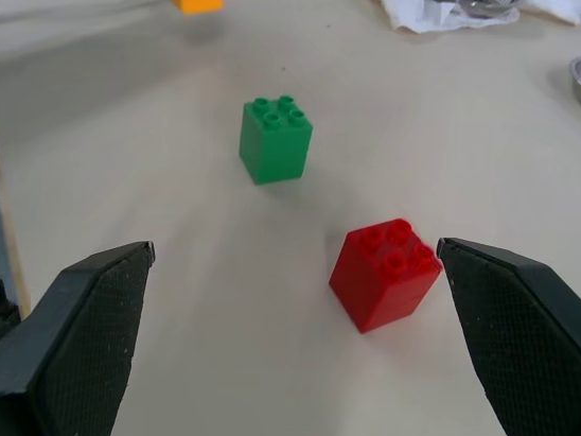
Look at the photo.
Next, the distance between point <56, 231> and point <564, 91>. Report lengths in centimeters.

around 45.3 cm

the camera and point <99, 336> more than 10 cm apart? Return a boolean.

false

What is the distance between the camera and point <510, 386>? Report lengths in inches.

around 3.0 in

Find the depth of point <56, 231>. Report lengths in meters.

around 0.198 m

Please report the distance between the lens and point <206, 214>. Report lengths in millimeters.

around 222 mm

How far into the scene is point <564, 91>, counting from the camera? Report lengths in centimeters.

around 41.0 cm

